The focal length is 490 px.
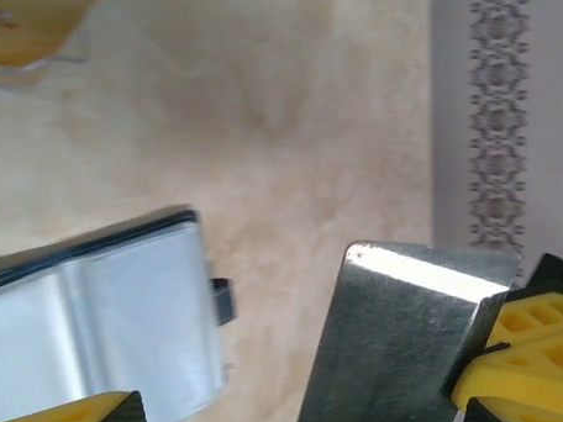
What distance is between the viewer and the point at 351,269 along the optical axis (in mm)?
106

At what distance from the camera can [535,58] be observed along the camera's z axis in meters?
0.609

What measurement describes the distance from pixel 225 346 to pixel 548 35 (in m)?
0.566

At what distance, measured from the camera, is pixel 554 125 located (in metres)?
0.603

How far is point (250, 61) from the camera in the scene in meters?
0.303

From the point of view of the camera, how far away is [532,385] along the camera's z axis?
0.124 m

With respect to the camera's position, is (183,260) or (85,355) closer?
(85,355)

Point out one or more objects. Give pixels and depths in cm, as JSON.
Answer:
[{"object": "black card", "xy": [390, 384], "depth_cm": 12.3}]

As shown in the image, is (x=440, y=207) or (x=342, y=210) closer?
(x=342, y=210)

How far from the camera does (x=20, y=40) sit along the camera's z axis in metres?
0.160

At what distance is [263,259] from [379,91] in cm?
24.5

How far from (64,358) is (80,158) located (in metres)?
0.081

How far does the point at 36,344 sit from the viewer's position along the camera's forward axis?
17.8 centimetres

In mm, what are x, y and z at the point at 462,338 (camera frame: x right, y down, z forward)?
(48, 34, 125)

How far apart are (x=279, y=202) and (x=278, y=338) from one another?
0.306 feet

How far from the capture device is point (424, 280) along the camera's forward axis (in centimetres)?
11.3

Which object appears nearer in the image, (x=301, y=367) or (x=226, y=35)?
(x=226, y=35)

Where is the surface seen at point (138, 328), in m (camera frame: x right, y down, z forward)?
(-0.063, 0.052, 0.215)
